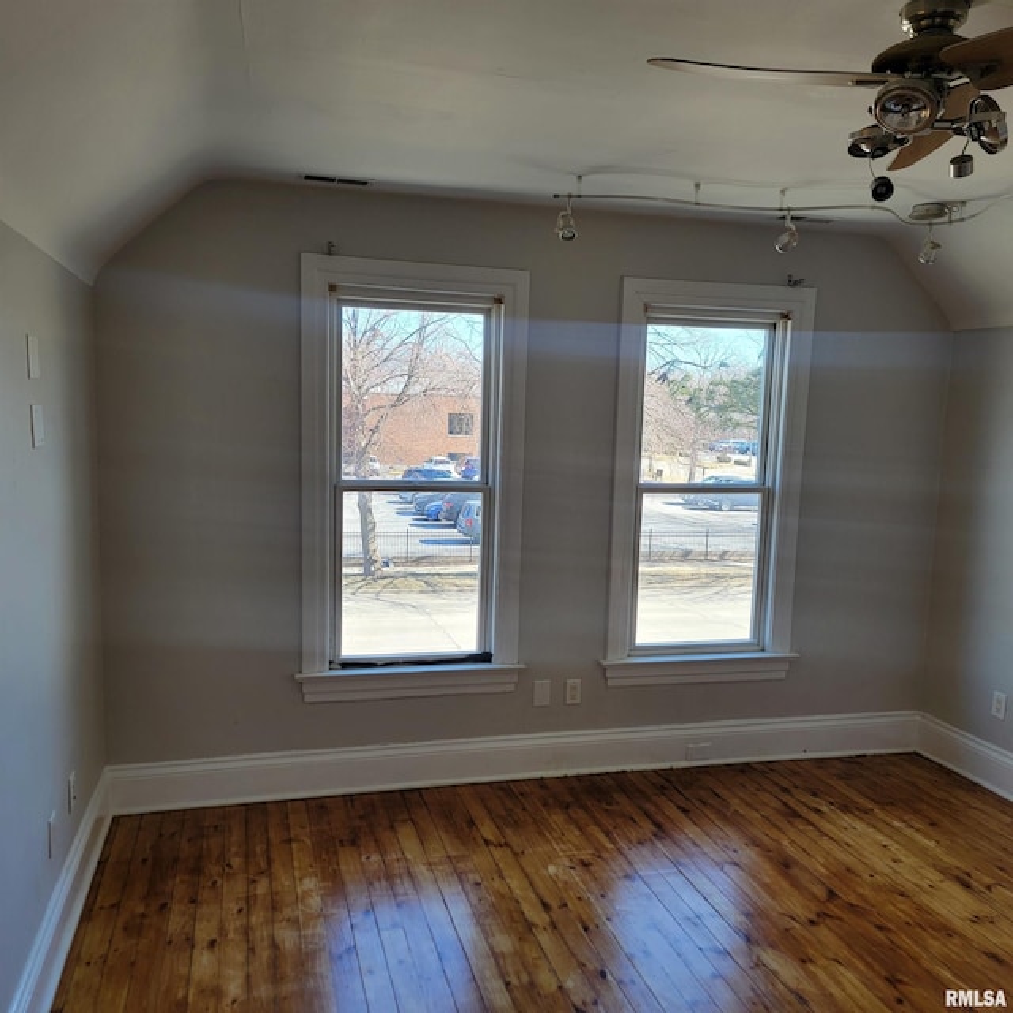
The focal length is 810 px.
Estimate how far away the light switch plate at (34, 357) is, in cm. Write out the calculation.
Endpoints: (32, 334), (34, 380)
True size ~ 12.2 cm
Size in pixels = sqrt((34 - 32)**2 + (380 - 334)**2) = 46 px
Depth = focal length * true size / size in pixels = 810 * 12.2 / 46 = 214.8 cm
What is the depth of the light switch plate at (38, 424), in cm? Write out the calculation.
Endpoints: (35, 404), (38, 448)
True size ~ 12.2 cm
Size in pixels = sqrt((38 - 35)**2 + (448 - 404)**2) = 44 px
Depth = focal length * true size / size in pixels = 810 * 12.2 / 44 = 224.6 cm
